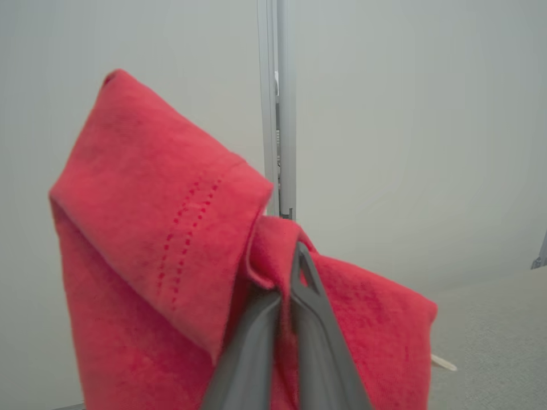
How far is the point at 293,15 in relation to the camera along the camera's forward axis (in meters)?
0.565

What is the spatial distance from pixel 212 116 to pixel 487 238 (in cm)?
90.5

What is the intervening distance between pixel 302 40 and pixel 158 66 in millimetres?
282

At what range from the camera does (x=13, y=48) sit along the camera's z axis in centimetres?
47.3

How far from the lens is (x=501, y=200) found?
0.832m

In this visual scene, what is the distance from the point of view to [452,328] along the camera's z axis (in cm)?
38.7

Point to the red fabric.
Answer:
(158, 227)

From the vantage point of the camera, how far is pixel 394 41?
62.6 centimetres

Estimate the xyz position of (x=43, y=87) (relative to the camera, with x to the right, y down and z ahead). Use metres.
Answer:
(-0.397, -0.203, 0.497)

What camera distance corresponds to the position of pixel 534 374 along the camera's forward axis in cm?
29.3

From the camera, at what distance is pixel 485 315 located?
40.8 cm

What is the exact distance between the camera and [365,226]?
0.747m

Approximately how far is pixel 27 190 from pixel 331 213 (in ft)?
2.086

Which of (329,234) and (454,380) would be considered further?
(329,234)

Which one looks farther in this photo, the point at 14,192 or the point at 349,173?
the point at 349,173

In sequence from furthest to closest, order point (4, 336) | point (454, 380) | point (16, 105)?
point (4, 336)
point (16, 105)
point (454, 380)

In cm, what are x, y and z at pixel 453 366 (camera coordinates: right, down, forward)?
(22.3, 20.0, 31.9)

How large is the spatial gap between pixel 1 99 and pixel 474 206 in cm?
113.2
